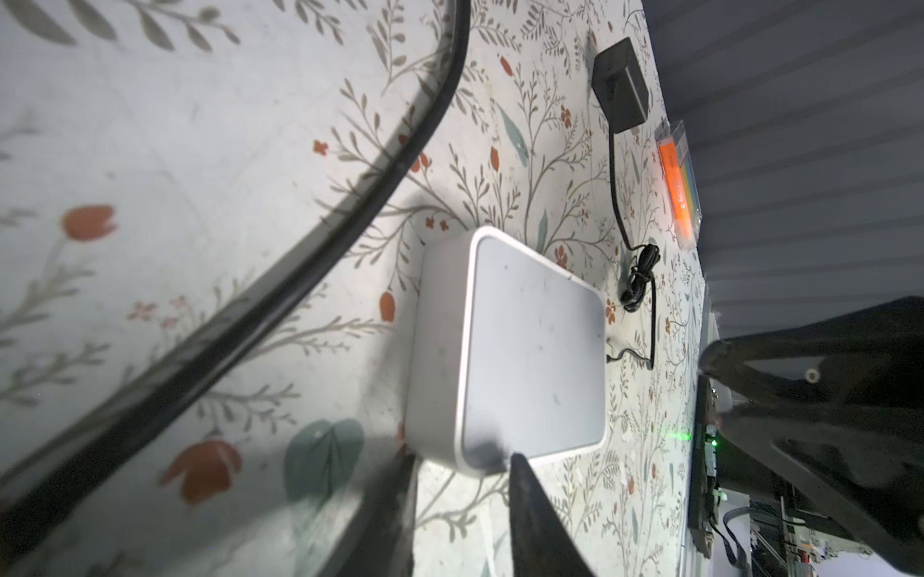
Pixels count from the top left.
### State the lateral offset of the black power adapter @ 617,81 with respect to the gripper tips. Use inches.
4.6in to the right

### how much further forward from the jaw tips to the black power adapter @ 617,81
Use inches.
8.4in

